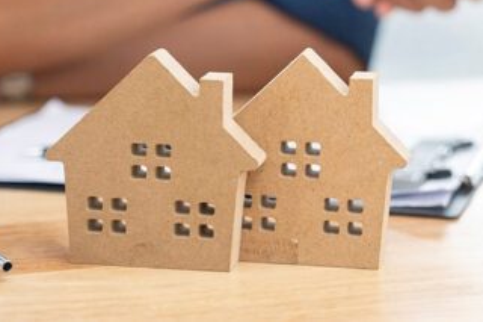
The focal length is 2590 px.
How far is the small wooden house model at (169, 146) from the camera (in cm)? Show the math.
Opposite edges: (158, 49), (158, 268)
Actual size ≈ 9.6 cm
Size in pixels = 268 - 49 = 219 px
Depth = focal length · actual size / size in pixels = 2590 · 9.6 / 219 = 113.5 cm
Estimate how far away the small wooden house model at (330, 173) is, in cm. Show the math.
Opposite edges: (308, 49), (308, 266)
Actual size ≈ 9.5 cm
Size in pixels = 266 - 49 = 217 px
Depth = focal length · actual size / size in pixels = 2590 · 9.5 / 217 = 113.4 cm
